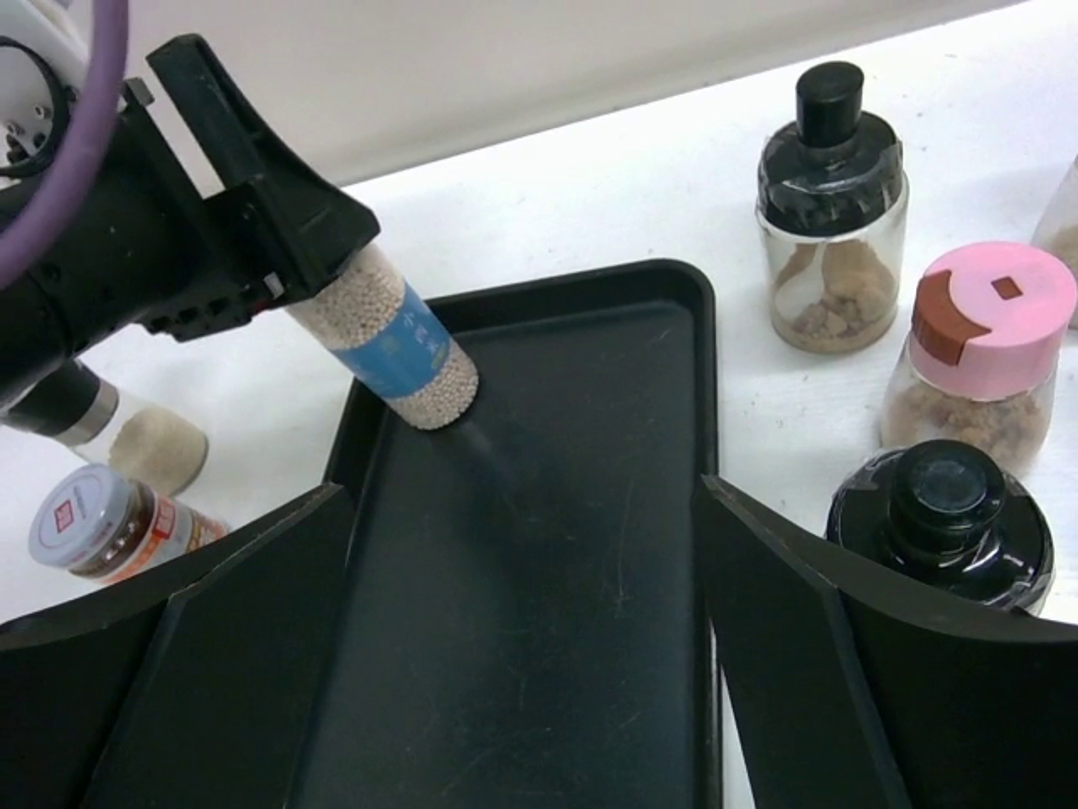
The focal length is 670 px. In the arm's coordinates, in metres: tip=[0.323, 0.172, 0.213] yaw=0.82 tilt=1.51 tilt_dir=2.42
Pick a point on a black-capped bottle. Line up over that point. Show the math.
Black-capped bottle: at (832, 198)
Going straight down, the gripper lands at: (698, 688)
Error right in the picture ≈ 0.103 m
Error up in the picture ≈ 0.158 m
Picture right, in the arm's axes = (cos(yaw), sin(yaw)) = (cos(0.82), sin(0.82)) = (0.682, 0.731)
Picture up, in the arm's axes = (-sin(yaw), cos(yaw)) = (-0.731, 0.682)
Move = error right × picture right + error up × picture up = 0.103 × (0.682, 0.731) + 0.158 × (-0.731, 0.682) = (-0.045, 0.183) m
Target = tip + move = (0.323, 0.172) + (-0.045, 0.183) = (0.278, 0.355) m
Distance to move = √((-0.045)² + 0.183²) = 0.188 m
Lined up already (within 0.02 m)? 0.188 ≥ 0.02, so no
